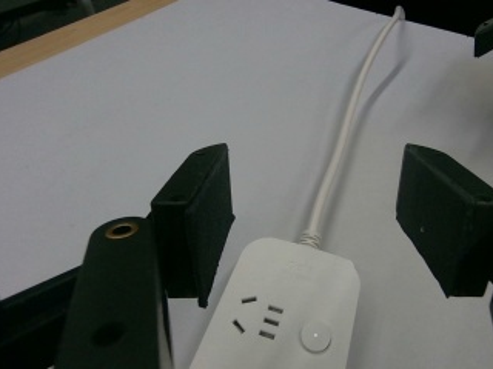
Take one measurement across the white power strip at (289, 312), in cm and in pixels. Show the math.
True span ~ 6.8 cm
Edges: (220, 301), (353, 323)
Span in pixels = sqrt((353 - 220)**2 + (323 - 301)**2) = 135 px
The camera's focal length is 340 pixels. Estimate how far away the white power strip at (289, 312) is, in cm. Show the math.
Depth = focal length * true span / span in pixels = 340 * 6.8 / 135 = 17.1 cm
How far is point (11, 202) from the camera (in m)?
0.246
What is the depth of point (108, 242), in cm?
7.0
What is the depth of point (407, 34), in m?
0.435
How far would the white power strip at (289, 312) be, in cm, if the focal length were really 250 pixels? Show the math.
Depth = focal length * true span / span in pixels = 250 * 6.8 / 135 = 12.6 cm
